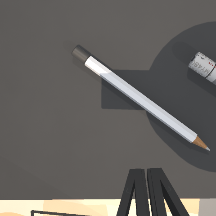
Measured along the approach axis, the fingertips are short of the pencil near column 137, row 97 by 11.5 cm.
